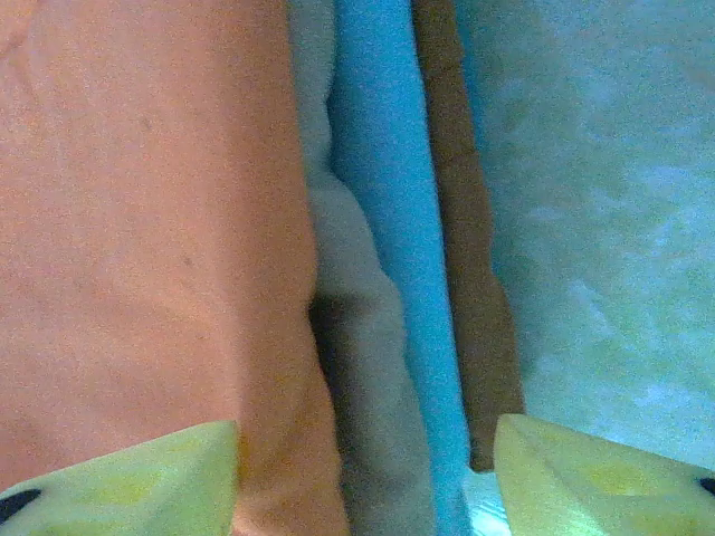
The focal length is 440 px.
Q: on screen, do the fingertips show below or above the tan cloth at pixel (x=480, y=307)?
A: Below
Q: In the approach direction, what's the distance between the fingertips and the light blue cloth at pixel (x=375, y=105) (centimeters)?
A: About 7 centimeters
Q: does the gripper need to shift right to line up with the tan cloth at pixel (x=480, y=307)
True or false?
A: True
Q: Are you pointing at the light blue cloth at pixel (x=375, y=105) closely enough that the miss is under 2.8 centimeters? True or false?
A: False
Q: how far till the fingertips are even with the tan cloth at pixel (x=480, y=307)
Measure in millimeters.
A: About 64 millimeters
